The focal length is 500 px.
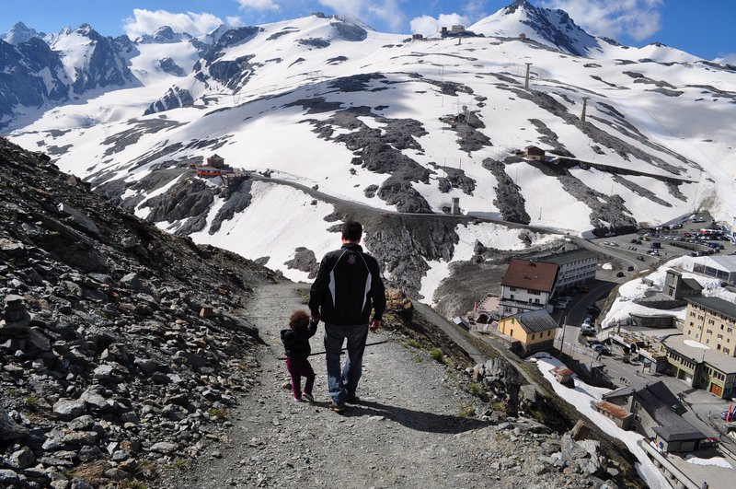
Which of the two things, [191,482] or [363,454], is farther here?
[363,454]

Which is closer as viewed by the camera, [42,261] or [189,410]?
[189,410]

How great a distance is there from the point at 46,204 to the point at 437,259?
6535cm

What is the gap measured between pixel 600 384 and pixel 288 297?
122 feet

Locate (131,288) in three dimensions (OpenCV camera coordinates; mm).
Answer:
(-6176, 1151, 13109)

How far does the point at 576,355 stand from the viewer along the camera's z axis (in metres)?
53.3

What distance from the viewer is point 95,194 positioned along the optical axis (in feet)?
76.0

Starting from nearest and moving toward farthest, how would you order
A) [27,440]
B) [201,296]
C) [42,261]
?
1. [27,440]
2. [42,261]
3. [201,296]

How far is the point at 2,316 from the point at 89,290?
349 cm

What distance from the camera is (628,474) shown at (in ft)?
46.0

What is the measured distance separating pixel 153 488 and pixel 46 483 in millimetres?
1320

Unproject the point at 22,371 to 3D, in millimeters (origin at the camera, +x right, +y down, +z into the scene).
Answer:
(-5032, 1849, 7324)

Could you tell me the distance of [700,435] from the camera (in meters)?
36.9

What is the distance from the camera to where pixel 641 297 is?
63438 millimetres

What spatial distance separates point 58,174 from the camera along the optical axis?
2275 centimetres

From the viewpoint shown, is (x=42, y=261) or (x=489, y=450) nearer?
(x=489, y=450)

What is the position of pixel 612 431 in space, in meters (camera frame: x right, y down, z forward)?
(17.41, 13.31, 35.84)

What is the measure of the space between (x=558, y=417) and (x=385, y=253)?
2334 inches

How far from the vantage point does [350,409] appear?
999cm

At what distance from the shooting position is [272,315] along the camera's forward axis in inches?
727

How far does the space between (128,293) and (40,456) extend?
6.87 m

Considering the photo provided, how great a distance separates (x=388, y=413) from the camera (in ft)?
32.6

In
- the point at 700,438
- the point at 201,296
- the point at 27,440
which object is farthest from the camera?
the point at 700,438
